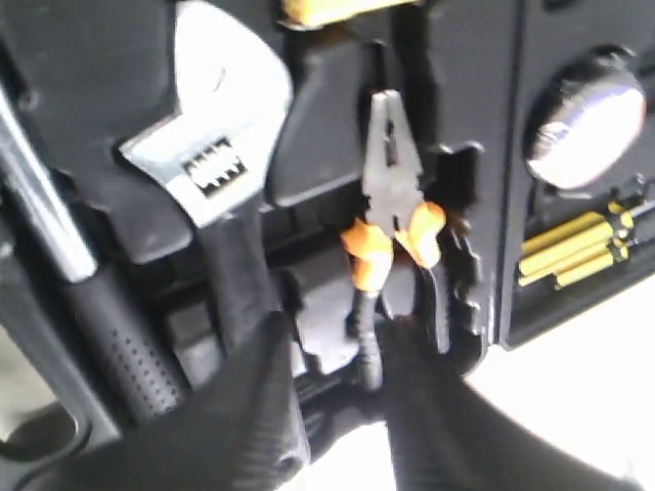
(1) How much more distant than pixel (181, 192) is pixel (544, 389)? Give it in meters. Format: JSON
Solution: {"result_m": 0.250}
(2) How much more distant than pixel (429, 364) is pixel (527, 76)? Give it in meters. Format: JSON
Solution: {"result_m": 0.100}
(3) From where this photo was taken, how far away is pixel (97, 396)? Give it in meters. Format: JSON
Solution: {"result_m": 0.169}
(4) Estimate the camera's range to pixel (318, 56). Give it in meters. Format: JSON
Solution: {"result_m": 0.149}
(5) How far into the scene is pixel (171, 389), counting from the camera? Give it in meters. Format: JSON
Solution: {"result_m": 0.186}
(6) Tell me how far it is between pixel (527, 76) and pixel (97, 396). Give it in meters. Format: JSON
Solution: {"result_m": 0.190}
(7) In the actual world, pixel (171, 389) is how far from pixel (544, 389)? Give it in meters. Format: JSON
Solution: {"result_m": 0.323}
(8) What's the as-the-crow-flies distance from pixel (181, 192) to pixel (318, 56)? Give it in meters. Format: JSON
Solution: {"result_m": 0.058}
